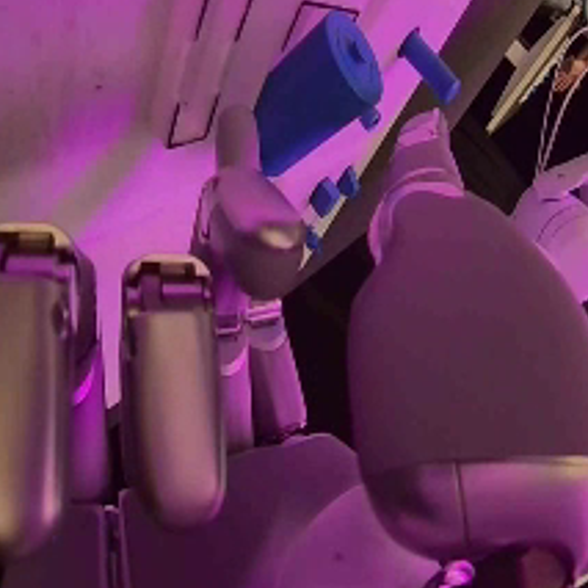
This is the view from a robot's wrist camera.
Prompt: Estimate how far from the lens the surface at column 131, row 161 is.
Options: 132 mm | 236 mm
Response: 132 mm

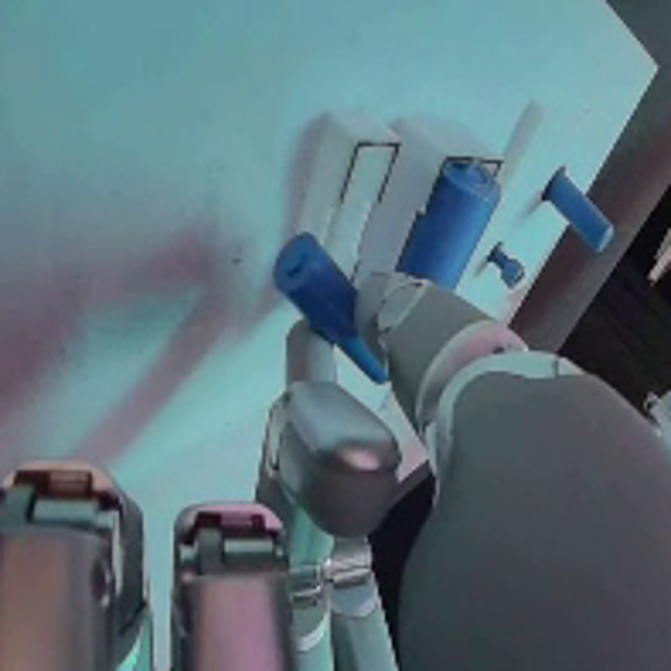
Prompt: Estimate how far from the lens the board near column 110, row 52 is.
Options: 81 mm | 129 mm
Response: 81 mm

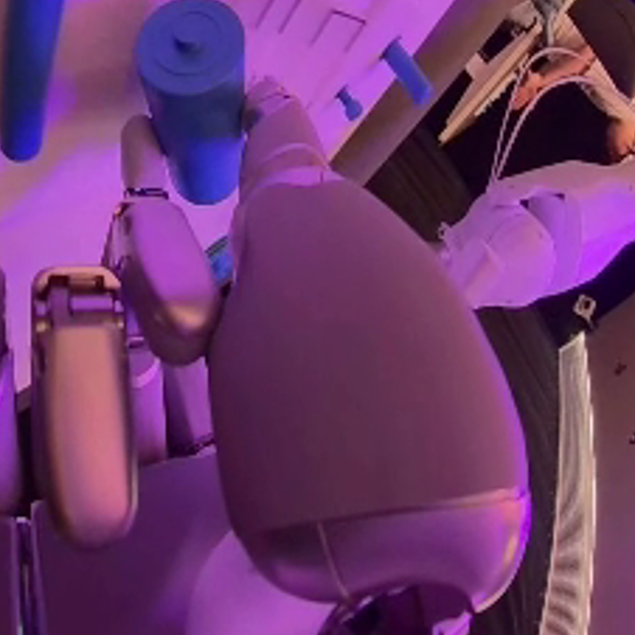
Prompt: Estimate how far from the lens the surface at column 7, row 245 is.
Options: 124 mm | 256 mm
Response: 124 mm

